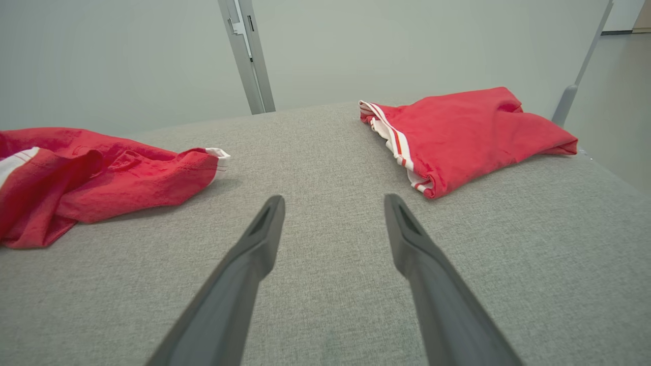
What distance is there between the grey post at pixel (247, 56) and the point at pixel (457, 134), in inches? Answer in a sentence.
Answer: The estimated distance from the point at pixel (457, 134) to the grey post at pixel (247, 56) is 21.3 inches.
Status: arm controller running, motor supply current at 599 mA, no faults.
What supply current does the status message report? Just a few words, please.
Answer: 599 mA
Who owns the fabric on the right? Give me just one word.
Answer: Unknown
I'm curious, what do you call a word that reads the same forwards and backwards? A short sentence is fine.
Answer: It's called a palindrome.
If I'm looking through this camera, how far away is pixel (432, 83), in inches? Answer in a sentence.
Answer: The camera is separated from pixel (432, 83) by 26.8 inches.
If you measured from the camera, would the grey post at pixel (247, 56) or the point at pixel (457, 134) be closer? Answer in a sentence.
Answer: Of the grey post at pixel (247, 56) and the point at pixel (457, 134), the lower depth value goes to the point at pixel (457, 134).
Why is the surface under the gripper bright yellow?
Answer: It's actually grey.
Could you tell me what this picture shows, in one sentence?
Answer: Two pieces of red fabric with white trim lie on a grey textured surface in front of pale panels, with two dark gripper fingers reaching in from the bottom.
